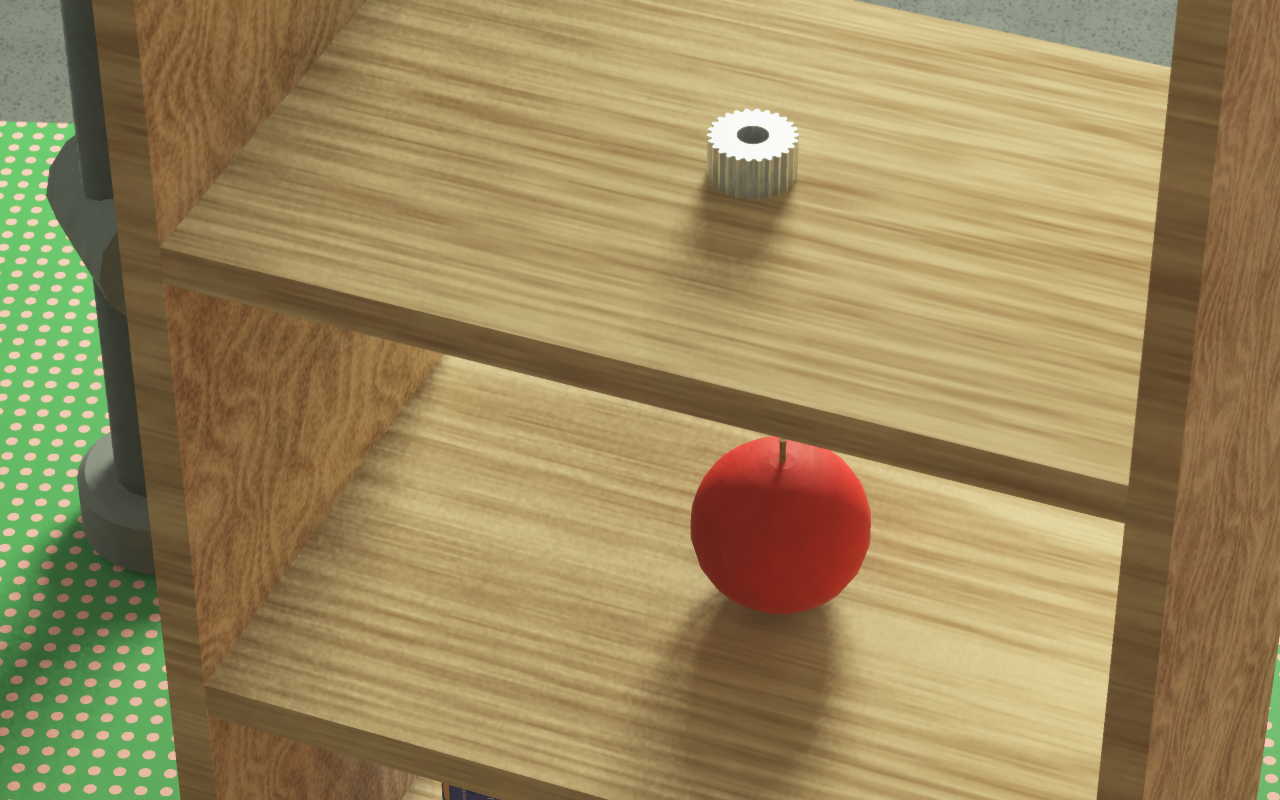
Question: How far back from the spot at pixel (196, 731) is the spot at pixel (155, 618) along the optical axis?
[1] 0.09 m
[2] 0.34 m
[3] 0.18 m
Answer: [2] 0.34 m

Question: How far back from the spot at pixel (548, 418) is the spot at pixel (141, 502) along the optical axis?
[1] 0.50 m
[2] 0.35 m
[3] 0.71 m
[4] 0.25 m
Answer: [4] 0.25 m

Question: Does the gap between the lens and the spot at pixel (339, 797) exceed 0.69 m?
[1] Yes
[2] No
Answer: [1] Yes

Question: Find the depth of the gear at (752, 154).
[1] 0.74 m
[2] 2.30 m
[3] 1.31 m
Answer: [3] 1.31 m

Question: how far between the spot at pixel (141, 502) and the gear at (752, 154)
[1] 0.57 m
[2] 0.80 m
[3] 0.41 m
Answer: [1] 0.57 m

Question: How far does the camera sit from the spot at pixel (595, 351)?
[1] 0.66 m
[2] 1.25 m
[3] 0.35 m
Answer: [2] 1.25 m

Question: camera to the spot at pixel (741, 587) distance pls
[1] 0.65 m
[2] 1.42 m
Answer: [2] 1.42 m

